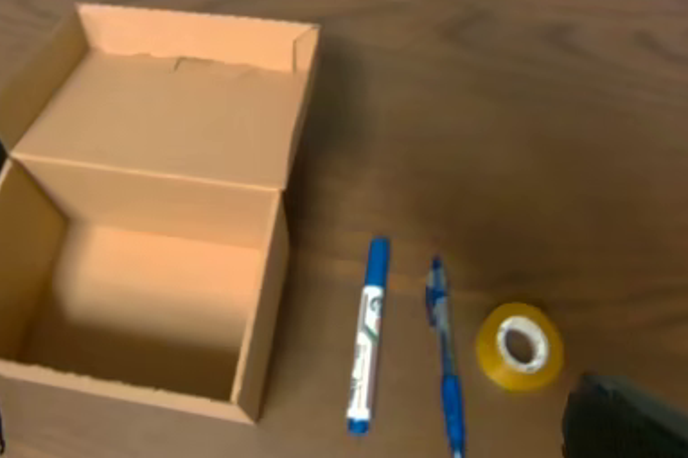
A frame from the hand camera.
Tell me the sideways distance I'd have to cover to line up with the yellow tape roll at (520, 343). 16.8 cm to the right
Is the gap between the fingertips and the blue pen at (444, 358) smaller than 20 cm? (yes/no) No
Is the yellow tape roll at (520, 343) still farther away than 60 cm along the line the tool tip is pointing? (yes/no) No
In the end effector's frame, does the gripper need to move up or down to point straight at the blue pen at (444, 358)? Down
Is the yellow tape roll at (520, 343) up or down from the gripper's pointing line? Down
